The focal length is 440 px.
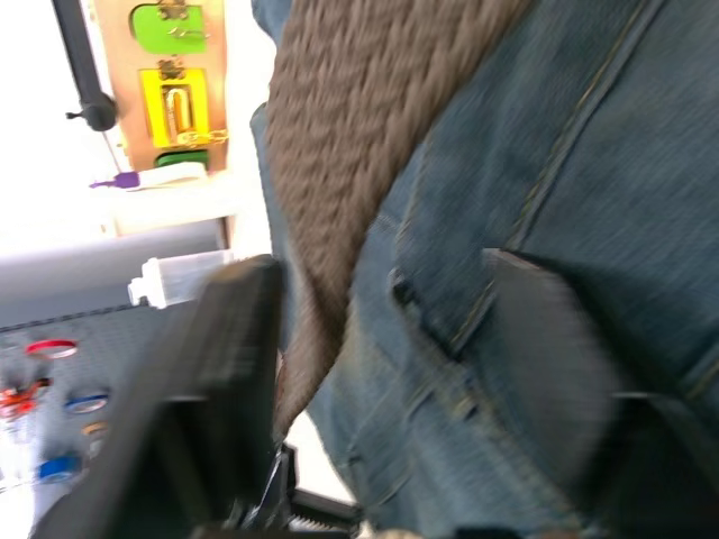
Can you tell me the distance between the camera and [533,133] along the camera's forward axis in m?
0.098

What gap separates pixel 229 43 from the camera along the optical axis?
0.490m

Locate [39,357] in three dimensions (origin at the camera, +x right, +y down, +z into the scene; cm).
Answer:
(-64.5, 19.4, 87.9)

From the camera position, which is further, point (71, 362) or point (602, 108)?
point (71, 362)

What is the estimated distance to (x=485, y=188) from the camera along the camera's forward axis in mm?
114

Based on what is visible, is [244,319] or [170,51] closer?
[244,319]

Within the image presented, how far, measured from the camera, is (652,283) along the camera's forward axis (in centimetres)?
8.0

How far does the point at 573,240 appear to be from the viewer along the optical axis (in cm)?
9.4

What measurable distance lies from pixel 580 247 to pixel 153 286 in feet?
2.218

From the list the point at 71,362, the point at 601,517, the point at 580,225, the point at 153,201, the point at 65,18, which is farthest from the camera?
the point at 71,362

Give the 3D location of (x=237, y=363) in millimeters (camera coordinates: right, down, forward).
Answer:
(-17, 14, 62)

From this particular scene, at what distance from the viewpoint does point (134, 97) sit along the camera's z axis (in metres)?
0.510

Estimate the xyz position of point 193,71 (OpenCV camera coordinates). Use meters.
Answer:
(-0.191, -0.222, 0.508)

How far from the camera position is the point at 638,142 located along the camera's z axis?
0.258 ft

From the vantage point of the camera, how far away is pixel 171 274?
2.172 feet

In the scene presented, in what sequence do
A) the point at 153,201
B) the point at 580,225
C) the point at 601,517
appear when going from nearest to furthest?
the point at 601,517
the point at 580,225
the point at 153,201

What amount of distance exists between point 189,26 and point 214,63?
0.048 metres

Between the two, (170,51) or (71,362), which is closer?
(170,51)

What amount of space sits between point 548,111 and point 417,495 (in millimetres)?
177

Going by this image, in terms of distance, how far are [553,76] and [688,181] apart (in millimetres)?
34

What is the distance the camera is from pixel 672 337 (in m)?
0.078

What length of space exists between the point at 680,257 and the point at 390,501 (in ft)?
0.721
